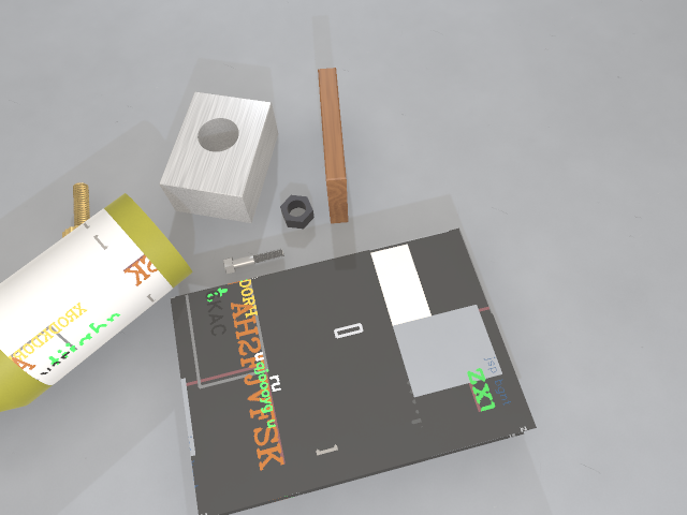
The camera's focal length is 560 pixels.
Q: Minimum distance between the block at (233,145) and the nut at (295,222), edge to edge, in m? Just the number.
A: 0.018
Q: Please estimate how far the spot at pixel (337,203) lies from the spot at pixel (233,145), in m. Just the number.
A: 0.078
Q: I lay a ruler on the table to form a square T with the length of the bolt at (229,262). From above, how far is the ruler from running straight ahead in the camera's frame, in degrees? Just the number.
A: 15
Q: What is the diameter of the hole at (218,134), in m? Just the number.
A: 0.027
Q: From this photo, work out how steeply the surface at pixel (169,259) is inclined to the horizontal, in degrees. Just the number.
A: 61
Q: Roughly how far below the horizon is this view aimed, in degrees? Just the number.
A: 65
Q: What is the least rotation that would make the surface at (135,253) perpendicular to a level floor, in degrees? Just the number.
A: 55
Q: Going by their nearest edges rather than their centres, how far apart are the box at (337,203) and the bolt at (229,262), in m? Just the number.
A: 0.037
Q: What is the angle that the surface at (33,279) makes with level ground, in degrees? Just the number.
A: 10
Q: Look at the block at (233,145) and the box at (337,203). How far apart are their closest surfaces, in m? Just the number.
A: 0.033
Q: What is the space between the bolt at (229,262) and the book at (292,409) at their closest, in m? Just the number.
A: 0.016
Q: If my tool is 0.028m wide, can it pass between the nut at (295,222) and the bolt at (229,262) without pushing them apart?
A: nope
